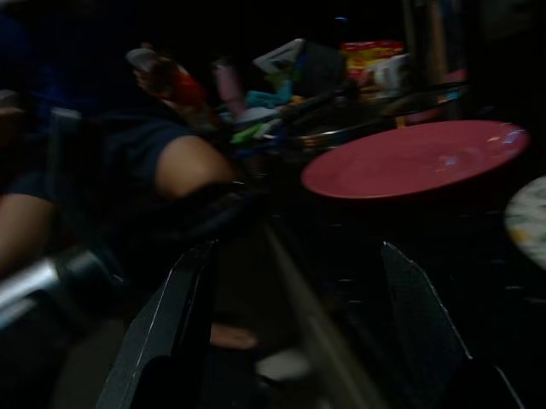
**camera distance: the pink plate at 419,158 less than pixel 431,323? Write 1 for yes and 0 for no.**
0

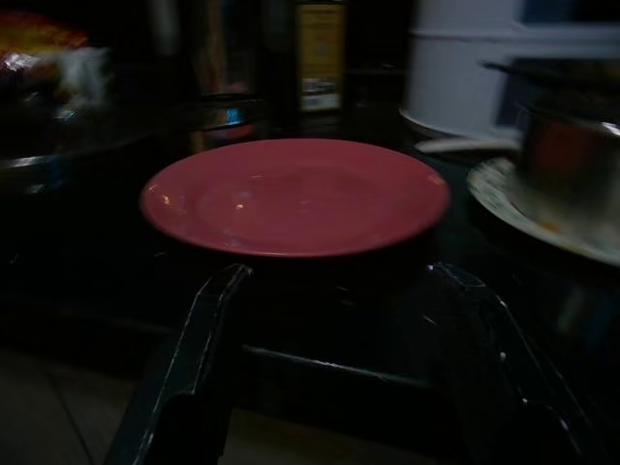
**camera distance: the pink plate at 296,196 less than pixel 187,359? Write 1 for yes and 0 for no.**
0

